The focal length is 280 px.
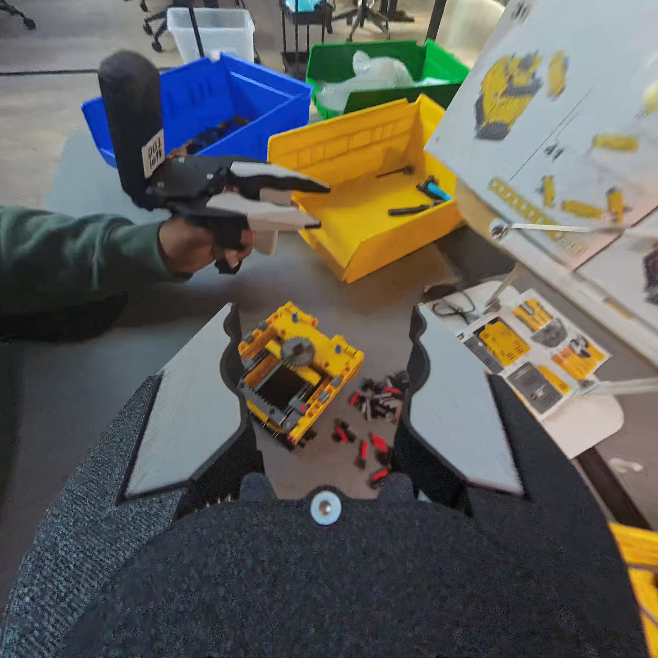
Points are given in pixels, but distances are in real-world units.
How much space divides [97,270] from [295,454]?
0.283 m

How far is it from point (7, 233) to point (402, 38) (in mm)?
4047

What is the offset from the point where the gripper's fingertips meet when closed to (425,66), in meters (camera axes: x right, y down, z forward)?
(0.225, -0.599, 0.492)

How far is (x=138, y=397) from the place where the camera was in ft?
0.259

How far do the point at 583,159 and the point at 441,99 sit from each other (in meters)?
0.490

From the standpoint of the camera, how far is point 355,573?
1.72 inches

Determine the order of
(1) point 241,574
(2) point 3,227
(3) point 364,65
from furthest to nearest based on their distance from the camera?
1. (3) point 364,65
2. (2) point 3,227
3. (1) point 241,574

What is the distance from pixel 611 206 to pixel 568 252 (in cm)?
3.2

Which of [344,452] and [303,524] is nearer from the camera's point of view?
[303,524]

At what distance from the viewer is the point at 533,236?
0.677 feet

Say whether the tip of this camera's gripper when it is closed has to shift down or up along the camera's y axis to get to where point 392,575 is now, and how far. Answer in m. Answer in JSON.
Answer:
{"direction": "down", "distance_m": 0.053}

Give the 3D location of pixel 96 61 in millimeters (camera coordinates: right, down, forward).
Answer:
(-1845, -2123, 2194)

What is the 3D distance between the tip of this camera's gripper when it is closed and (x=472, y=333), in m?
0.270

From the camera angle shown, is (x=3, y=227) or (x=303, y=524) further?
(x=3, y=227)

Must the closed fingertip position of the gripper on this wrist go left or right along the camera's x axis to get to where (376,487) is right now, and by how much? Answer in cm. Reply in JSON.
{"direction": "right", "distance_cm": 4.6}

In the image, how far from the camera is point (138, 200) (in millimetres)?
267

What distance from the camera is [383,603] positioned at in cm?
4.1

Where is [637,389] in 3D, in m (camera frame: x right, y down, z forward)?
(0.273, 0.054, 0.244)

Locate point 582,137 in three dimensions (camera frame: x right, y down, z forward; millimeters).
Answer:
(164, -123, 178)

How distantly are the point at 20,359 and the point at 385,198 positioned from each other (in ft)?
1.787

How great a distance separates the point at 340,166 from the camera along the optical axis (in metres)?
0.464

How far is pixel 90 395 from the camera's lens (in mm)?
298

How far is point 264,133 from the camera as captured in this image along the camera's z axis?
43.1cm

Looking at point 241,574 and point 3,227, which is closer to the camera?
point 241,574

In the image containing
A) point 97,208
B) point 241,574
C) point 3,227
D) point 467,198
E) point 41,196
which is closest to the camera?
point 241,574

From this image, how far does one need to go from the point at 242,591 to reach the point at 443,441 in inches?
1.97

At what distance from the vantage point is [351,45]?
0.577m
